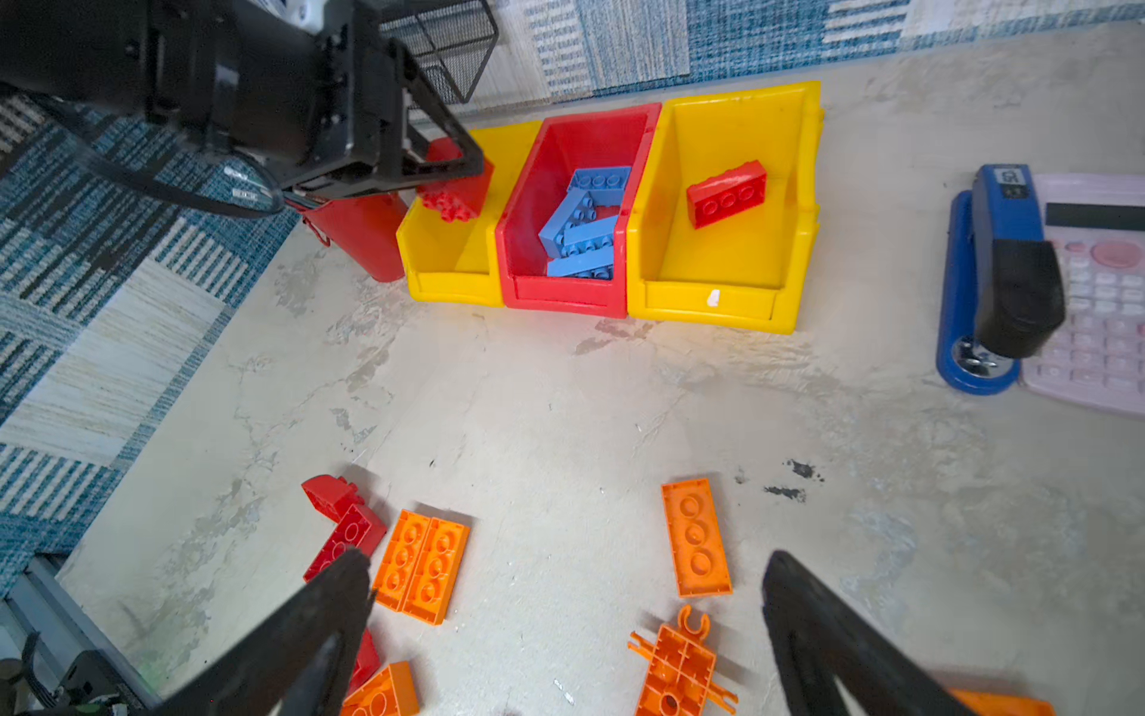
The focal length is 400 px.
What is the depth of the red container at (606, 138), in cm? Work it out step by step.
Real size ≈ 18.3 cm
Edge pixels: (555, 310), (587, 114)
Size in the image = sqrt((587 - 555)^2 + (310 - 114)^2) = 199 px
Distance = focal length * real size / size in the image = 400 * 18.3 / 199 = 36.8 cm
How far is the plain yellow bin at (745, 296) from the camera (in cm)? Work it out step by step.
Real size ≈ 18.1 cm
Edge pixels: (712, 323), (737, 92)
Size in the image = sqrt((737 - 712)^2 + (323 - 92)^2) = 232 px
Distance = focal length * real size / size in the image = 400 * 18.1 / 232 = 31.2 cm
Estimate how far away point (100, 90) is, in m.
0.137
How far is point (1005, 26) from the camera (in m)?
0.379
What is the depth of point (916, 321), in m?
0.280
